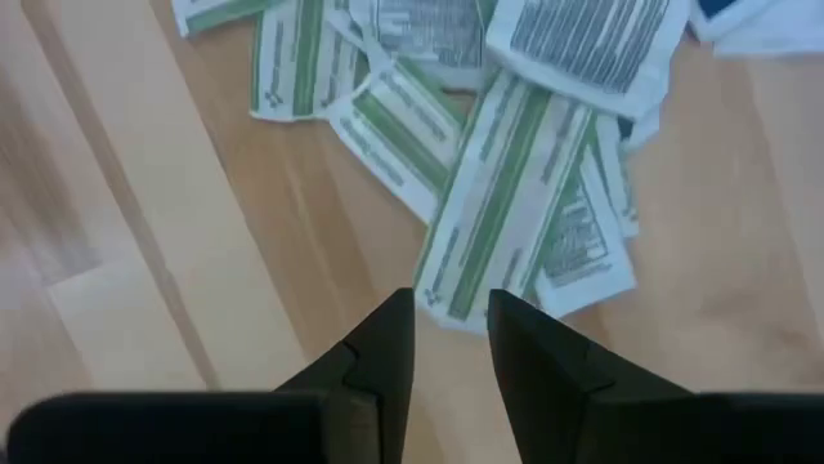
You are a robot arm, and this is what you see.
If this photo were flipped top-to-bottom, on which side of centre would the green-and-white packet at (x=585, y=276) be: left or right?
[a] left
[b] right
Answer:
b
If this photo were flipped upside down, would the green-striped packet at (x=479, y=257) appear above the white packet at (x=590, y=47)?
[a] yes
[b] no
Answer:
a
With pixel columns counted from the left edge, is the centre column minus the white packet at (x=590, y=47)'s column negative or positive?
[a] positive
[b] negative
Answer:
b
If you were moving the green-and-white packet at (x=585, y=276) instead, would you move it right or left, as the camera sees it, to put it dead centre?
[a] left
[b] right
Answer:
a
When packing items in order from the camera's right side to its left side, would the gripper be packed after the white packet at (x=590, y=47)?
[a] yes
[b] no
Answer:
a
